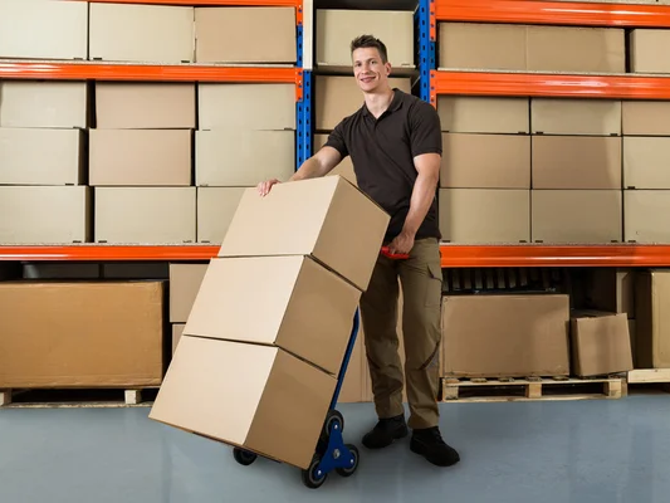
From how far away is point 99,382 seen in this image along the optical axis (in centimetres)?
333

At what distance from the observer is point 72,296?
3333 mm

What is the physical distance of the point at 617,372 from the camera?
137 inches

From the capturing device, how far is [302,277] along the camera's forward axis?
1.95 meters

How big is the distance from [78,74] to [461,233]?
2511 mm

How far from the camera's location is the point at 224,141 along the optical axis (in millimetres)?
3417

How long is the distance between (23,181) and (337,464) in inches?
101

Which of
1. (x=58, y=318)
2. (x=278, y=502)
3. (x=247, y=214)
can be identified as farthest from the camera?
(x=58, y=318)

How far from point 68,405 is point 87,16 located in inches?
92.5

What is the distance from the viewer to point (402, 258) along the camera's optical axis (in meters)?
2.46

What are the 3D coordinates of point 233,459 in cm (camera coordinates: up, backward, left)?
(-92, -248, 45)

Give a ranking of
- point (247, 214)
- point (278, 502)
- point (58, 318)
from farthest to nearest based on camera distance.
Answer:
point (58, 318) > point (247, 214) > point (278, 502)

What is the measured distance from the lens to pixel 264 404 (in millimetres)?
1857

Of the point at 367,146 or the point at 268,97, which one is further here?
the point at 268,97

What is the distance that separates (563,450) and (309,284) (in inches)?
58.2

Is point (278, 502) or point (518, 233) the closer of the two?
point (278, 502)

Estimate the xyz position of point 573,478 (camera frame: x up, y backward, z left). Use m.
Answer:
(-0.91, -2.19, -0.96)

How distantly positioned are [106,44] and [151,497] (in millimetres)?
2634

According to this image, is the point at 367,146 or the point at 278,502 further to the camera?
the point at 367,146

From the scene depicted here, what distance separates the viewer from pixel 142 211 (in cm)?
340

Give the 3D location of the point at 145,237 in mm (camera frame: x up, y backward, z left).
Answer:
(88, -3395, 1150)

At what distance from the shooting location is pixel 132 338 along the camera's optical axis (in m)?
3.34

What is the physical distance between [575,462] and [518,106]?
2172 mm
